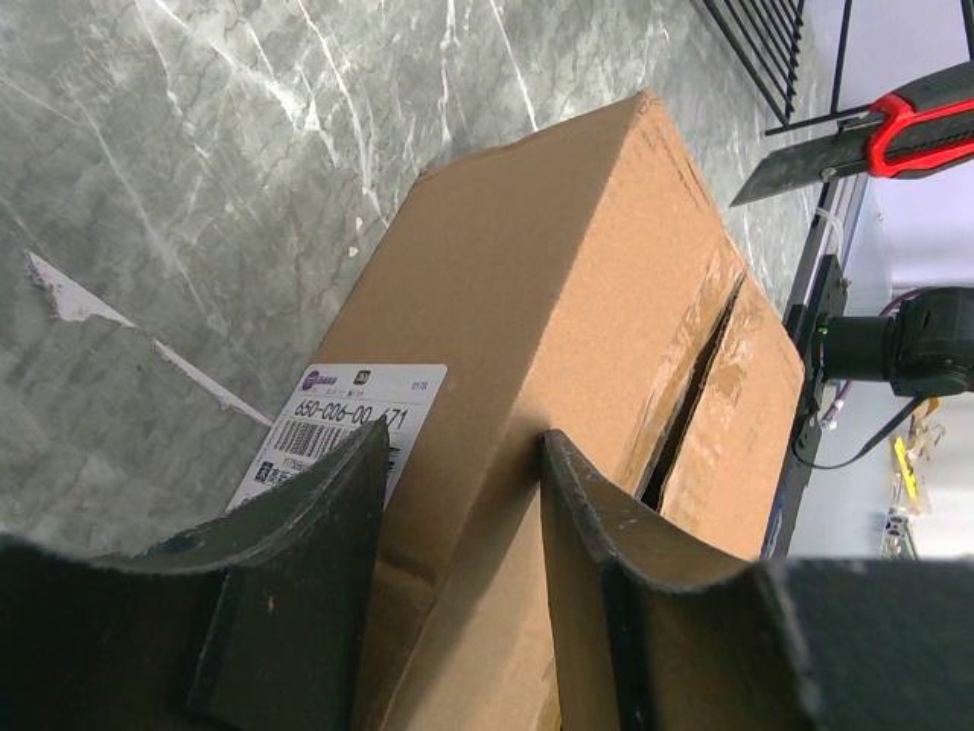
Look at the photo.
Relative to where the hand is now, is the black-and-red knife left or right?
Right

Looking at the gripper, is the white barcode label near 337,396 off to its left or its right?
Left

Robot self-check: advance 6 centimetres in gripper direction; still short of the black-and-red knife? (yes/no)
Yes

